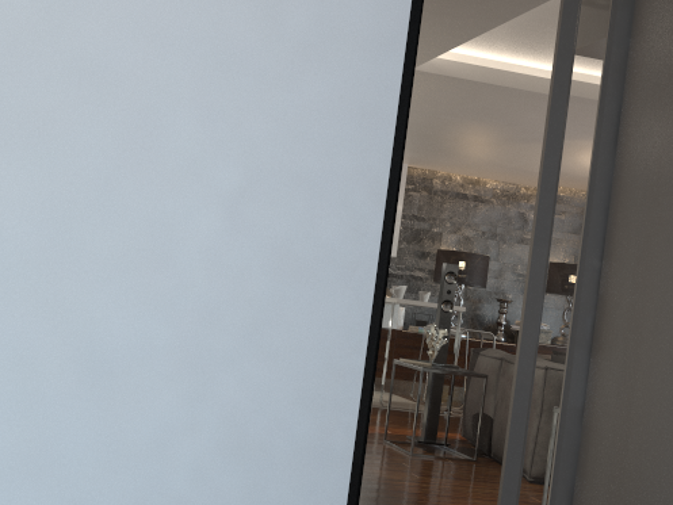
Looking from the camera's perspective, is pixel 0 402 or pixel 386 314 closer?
pixel 0 402

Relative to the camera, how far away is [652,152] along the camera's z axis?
4042 mm

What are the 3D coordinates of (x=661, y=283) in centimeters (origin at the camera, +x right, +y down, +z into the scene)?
(103, 10, 377)

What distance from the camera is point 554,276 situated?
4.43 m

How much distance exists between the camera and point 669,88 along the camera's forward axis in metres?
3.95

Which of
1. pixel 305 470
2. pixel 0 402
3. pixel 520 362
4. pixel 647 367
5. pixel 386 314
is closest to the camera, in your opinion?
pixel 0 402

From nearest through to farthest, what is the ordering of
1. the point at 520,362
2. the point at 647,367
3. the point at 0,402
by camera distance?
the point at 0,402 < the point at 647,367 < the point at 520,362

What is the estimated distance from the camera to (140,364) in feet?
6.10

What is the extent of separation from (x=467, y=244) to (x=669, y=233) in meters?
9.94

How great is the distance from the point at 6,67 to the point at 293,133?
0.45 metres

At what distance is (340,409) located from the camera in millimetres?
1938

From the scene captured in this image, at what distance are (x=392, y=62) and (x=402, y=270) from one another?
37.9ft

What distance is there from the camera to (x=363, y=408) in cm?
198

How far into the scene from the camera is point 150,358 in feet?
6.11

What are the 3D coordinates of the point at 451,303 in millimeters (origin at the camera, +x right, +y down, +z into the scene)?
(811, 364, 8398)

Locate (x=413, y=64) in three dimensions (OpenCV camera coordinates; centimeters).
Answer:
(13, -32, 200)

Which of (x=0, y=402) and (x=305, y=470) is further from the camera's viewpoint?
(x=305, y=470)

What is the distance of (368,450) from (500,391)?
0.93 m

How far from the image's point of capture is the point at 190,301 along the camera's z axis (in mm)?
1879

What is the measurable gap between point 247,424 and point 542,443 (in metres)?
2.71

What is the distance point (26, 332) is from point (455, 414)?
31.0ft

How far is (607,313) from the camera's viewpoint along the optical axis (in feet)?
14.1

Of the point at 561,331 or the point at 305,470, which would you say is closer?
the point at 305,470
